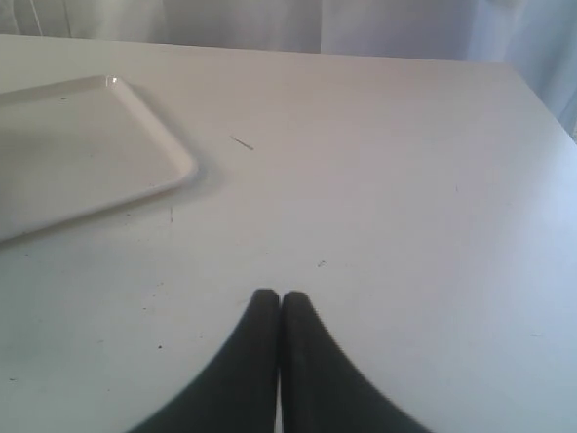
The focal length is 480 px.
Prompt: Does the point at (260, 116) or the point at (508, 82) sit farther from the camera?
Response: The point at (508, 82)

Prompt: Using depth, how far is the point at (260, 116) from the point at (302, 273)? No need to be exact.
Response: 10 inches

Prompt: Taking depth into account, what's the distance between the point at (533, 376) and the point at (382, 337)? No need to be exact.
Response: 3 inches

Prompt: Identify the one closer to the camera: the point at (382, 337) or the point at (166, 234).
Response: The point at (382, 337)

